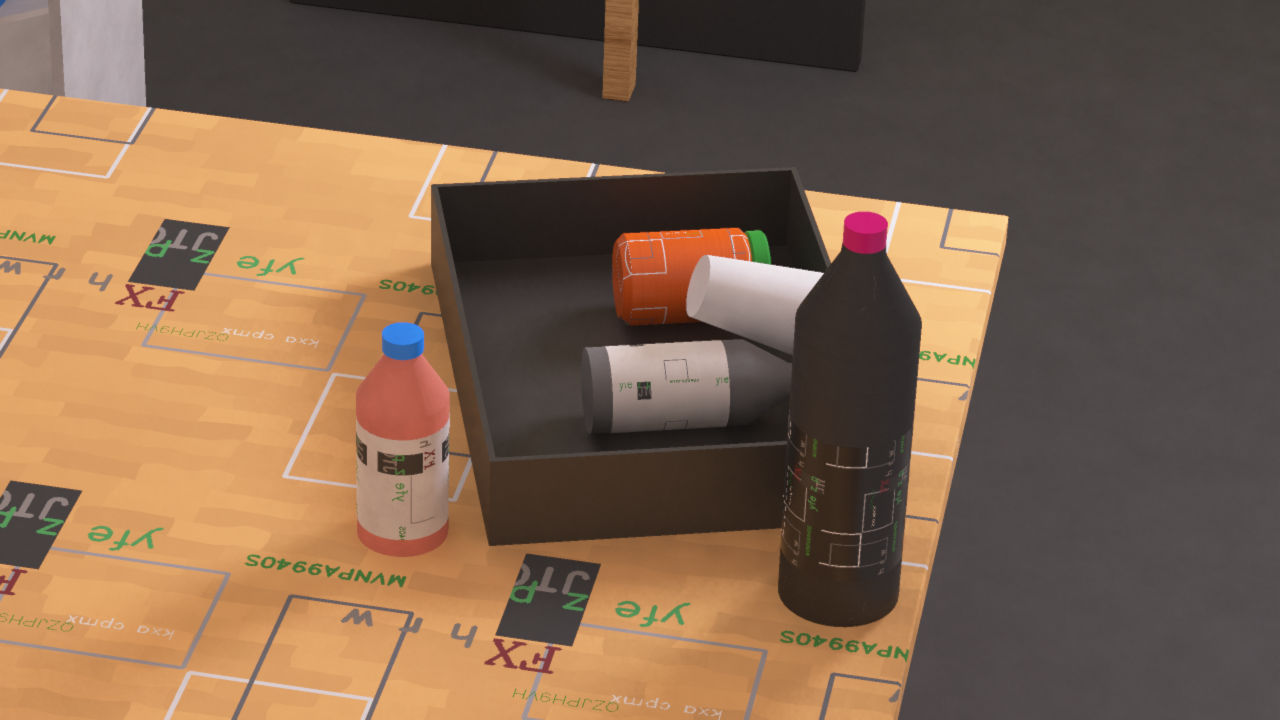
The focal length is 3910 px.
the cup at pixel x=749, y=298 observed depth (m): 2.98
distance from the cup at pixel x=749, y=298 to the bottle at pixel x=680, y=385 (m): 0.09
the spot at x=1212, y=473 distance to camera (m): 4.17
depth to the bottle at pixel x=680, y=385 (m): 2.96
est. distance the spot at x=1212, y=473 to the spot at x=171, y=149 (m): 1.34
Distance (the spot at x=1087, y=588, the spot at x=646, y=209) (m): 0.97
the spot at x=646, y=209 depth (m): 3.20
closest to lens, the spot at x=171, y=149 or the spot at x=1087, y=588: spot at x=171, y=149
